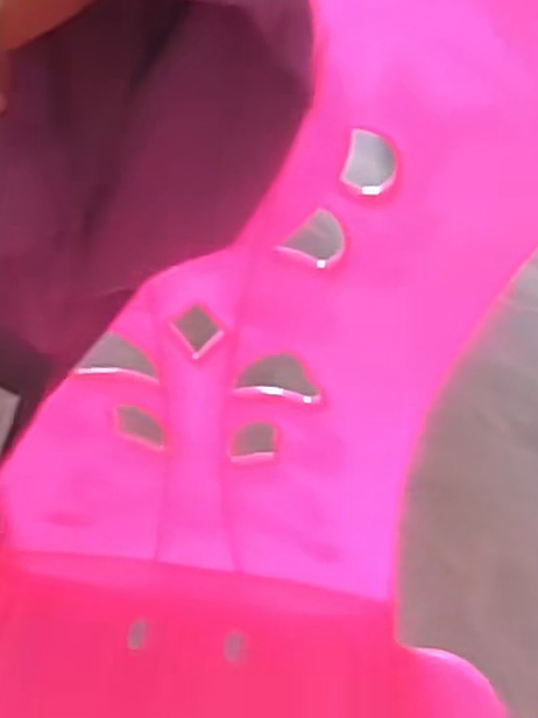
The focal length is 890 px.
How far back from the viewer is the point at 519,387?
0.838m

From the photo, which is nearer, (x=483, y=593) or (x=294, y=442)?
(x=294, y=442)

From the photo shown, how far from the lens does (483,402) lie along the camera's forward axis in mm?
850

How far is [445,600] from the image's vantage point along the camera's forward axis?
80.4 cm

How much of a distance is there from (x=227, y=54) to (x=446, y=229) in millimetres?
109

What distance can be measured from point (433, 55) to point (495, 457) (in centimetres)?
55.8

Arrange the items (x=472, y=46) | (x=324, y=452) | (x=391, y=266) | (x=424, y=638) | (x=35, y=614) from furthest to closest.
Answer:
(x=424, y=638), (x=35, y=614), (x=324, y=452), (x=391, y=266), (x=472, y=46)

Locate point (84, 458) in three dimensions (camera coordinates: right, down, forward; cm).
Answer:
(-9.1, 5.0, 44.6)

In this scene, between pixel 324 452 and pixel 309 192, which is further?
pixel 324 452

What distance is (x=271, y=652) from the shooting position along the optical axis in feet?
1.561

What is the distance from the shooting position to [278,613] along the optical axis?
18.96 inches

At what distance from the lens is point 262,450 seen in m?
0.432

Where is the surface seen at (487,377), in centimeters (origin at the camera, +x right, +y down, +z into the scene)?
(20.9, 1.9, 84.4)

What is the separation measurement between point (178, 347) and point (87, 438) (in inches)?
2.75

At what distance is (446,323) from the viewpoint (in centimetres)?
36.0

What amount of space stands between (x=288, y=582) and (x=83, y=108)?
0.276 m

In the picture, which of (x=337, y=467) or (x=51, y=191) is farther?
(x=337, y=467)

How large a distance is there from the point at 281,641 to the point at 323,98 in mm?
284

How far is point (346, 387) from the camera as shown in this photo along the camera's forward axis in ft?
1.292

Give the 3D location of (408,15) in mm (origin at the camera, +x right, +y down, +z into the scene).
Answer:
(50, -120, 326)

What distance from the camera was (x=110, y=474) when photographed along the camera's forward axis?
0.454 meters

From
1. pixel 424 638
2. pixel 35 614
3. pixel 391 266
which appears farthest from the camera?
pixel 424 638

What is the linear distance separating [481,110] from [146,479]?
242 mm
